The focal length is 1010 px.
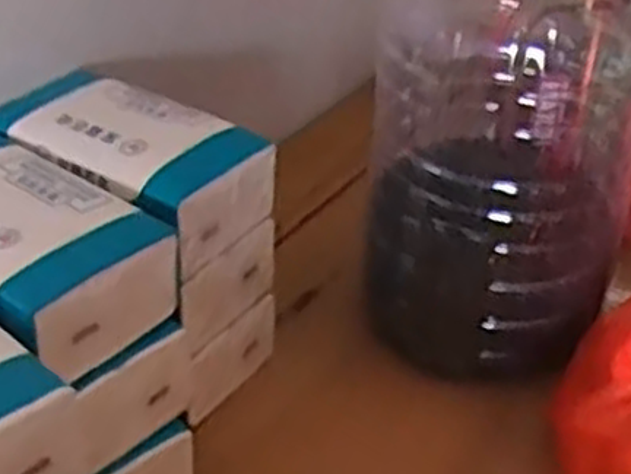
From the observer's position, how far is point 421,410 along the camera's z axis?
652mm

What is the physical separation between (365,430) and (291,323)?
10.8cm

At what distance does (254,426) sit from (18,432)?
0.813 ft

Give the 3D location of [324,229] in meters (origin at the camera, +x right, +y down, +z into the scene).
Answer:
(0.008, -0.006, 0.814)

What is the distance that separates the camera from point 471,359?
0.658m

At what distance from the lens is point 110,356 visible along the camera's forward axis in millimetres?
499

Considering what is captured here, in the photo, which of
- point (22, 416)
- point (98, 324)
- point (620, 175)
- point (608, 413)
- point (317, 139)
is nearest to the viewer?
point (22, 416)

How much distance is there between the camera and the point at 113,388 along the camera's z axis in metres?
0.506

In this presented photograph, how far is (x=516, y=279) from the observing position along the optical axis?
633mm

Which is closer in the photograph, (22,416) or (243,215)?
(22,416)

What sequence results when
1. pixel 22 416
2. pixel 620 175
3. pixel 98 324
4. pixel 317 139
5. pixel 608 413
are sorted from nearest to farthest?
pixel 22 416 < pixel 98 324 < pixel 608 413 < pixel 620 175 < pixel 317 139

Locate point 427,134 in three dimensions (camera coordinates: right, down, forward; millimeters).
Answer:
(74, -68, 667)

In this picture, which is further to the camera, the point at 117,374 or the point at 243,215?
the point at 243,215

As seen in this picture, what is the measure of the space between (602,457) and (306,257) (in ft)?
1.007

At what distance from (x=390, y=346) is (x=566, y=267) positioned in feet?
0.431

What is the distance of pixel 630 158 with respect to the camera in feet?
2.054

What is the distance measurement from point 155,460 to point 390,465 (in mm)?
150

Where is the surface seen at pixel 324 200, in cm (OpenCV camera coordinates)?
(0.8, -3.1, 84.8)

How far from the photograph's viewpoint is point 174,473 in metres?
0.558

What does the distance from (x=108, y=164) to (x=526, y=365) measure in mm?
298

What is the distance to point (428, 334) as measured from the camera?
0.658m

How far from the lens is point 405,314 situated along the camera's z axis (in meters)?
0.666

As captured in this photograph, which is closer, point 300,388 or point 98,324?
point 98,324
